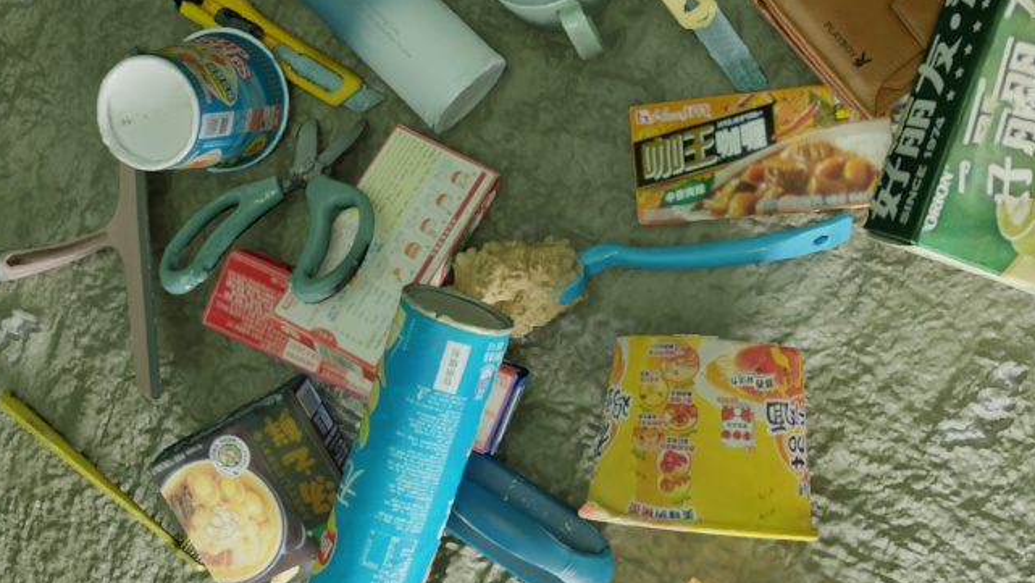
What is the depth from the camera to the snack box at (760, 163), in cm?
90.4
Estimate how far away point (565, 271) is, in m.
0.885
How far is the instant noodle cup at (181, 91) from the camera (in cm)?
94.6
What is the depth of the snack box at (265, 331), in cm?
95.2
